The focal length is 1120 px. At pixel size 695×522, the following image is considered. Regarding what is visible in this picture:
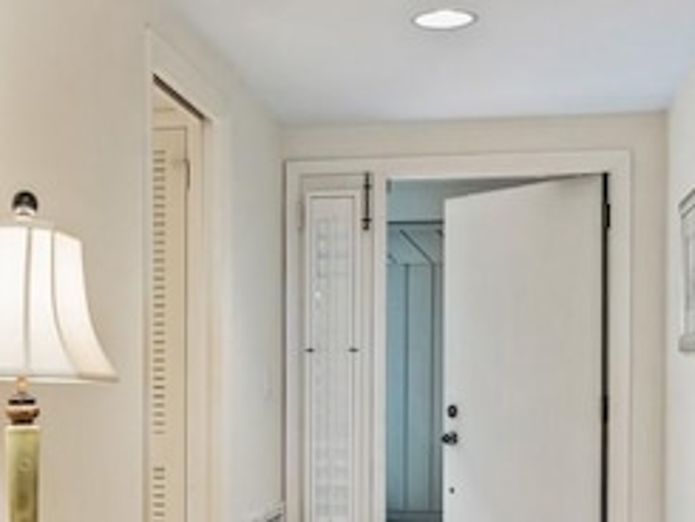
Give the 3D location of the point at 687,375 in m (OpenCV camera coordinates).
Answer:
(1.16, 0.40, 3.87)

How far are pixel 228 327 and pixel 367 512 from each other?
1252mm

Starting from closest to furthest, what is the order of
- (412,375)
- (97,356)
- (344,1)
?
(97,356) < (344,1) < (412,375)

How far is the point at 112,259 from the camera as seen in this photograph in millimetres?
2816

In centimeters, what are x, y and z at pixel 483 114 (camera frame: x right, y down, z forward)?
(55, -58, 468)

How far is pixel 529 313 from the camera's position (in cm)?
490

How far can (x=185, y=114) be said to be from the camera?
381cm

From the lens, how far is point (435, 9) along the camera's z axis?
11.0 feet

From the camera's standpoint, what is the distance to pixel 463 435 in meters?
5.06

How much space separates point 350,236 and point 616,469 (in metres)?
1.47

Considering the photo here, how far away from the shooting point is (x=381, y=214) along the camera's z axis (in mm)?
4792

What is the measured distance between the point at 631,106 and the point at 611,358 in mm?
1014

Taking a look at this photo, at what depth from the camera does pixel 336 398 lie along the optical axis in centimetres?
475

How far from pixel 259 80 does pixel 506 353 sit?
1.68m

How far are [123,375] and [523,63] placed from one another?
1.84m

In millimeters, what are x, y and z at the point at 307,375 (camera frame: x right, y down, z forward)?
(-172, 494, 4757)

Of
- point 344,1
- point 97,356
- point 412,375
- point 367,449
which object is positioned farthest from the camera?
point 412,375

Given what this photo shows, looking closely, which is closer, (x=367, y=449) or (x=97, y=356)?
(x=97, y=356)

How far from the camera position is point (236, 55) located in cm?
382

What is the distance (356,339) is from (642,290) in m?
1.18

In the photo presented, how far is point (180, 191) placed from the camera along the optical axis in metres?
3.94

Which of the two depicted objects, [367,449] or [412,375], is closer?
[367,449]
